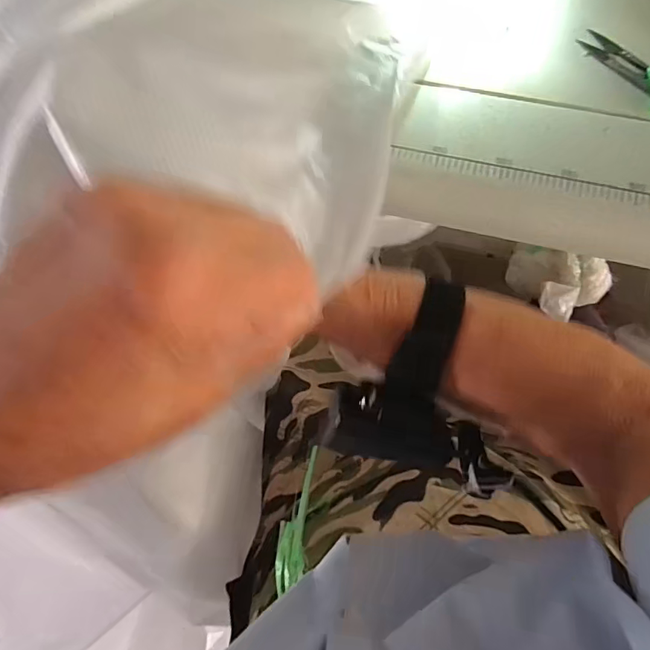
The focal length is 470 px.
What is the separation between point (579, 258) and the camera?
47.5 cm

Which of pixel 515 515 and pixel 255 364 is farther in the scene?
pixel 515 515

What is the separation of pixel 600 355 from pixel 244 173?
18.8 centimetres

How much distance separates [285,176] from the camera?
221 mm

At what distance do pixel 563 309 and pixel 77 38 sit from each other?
0.48m

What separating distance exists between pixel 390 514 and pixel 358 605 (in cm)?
12.2

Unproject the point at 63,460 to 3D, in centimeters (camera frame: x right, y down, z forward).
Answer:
(-6.1, 3.2, 12.1)

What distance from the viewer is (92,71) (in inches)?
8.70

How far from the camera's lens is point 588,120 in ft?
1.12

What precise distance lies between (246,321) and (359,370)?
121 mm

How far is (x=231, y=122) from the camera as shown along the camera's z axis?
0.738ft

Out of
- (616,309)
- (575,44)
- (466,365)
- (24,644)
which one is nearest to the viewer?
(466,365)

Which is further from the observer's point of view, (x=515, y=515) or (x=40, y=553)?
(x=40, y=553)

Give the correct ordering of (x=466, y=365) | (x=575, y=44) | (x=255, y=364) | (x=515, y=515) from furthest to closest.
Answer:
(x=575, y=44)
(x=515, y=515)
(x=466, y=365)
(x=255, y=364)

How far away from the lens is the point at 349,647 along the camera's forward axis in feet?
0.66

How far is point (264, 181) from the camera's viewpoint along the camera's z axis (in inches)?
8.39

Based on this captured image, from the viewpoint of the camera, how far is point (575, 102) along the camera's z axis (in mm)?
348

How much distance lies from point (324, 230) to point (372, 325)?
5.0 centimetres

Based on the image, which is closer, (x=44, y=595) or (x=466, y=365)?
(x=466, y=365)

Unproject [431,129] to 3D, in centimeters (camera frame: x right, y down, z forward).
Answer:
(8.5, -15.4, 35.4)

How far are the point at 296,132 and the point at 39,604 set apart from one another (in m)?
0.55

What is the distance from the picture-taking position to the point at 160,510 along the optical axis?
0.32 meters

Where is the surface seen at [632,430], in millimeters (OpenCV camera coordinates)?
(139, 48, 200)
